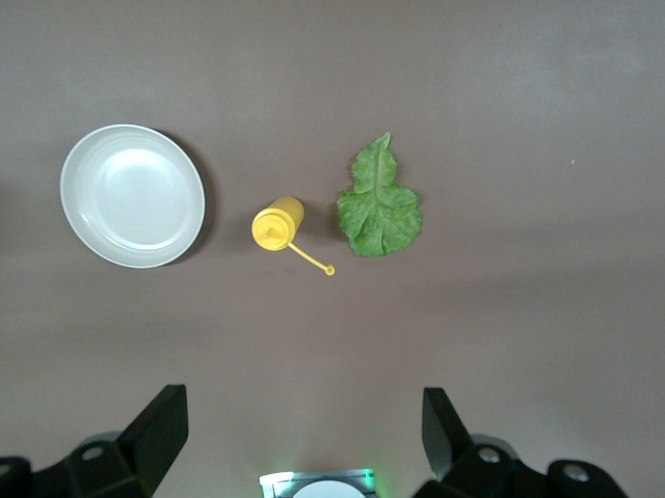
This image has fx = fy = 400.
A curtain drawn sideways across the camera's view hides the green lettuce leaf sooner than the yellow plastic squeeze bottle at (275, 225). Was it drawn from the right or left? -> Right.
Sweeping your eyes right to left across the picture, which one do you see second, the yellow plastic squeeze bottle at (275, 225) or the green lettuce leaf? -> The yellow plastic squeeze bottle.
